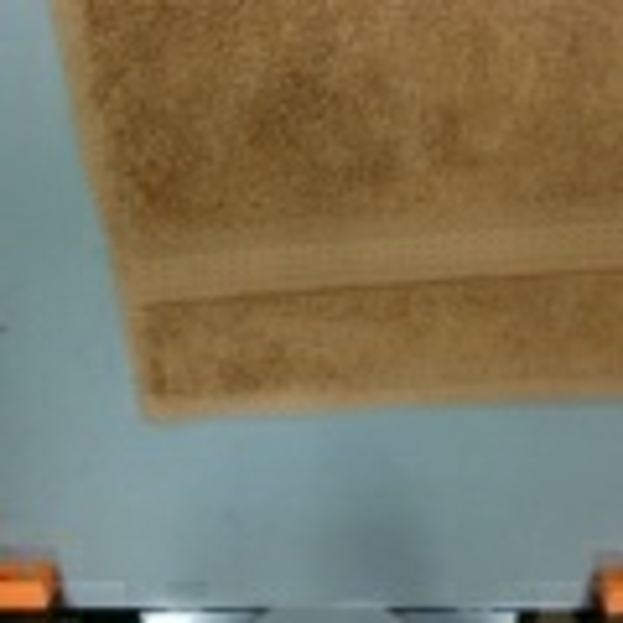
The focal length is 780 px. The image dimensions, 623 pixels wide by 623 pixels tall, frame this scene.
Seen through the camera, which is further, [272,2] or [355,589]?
[355,589]

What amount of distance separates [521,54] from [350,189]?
0.257 ft

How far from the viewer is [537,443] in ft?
1.171

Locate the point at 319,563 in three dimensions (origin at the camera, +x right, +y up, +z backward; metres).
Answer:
(-0.009, -0.111, -0.383)

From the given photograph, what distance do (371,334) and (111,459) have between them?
5.23 inches

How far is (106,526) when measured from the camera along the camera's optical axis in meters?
0.373

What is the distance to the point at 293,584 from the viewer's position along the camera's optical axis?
1.271ft

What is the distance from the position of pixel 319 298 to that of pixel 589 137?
12.1 cm

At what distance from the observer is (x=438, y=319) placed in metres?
0.330

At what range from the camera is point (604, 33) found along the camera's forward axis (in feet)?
0.936

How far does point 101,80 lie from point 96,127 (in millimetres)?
17

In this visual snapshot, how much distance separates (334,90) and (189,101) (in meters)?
0.054

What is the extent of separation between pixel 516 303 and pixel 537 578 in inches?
5.80

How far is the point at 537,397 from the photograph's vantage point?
0.346 m

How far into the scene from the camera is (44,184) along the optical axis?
31.1cm

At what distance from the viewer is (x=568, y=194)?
30.8cm

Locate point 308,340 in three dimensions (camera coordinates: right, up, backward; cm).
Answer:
(-1.2, -0.2, -33.3)

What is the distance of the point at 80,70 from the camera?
291 millimetres

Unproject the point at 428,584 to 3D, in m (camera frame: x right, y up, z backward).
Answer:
(0.045, -0.123, -0.392)
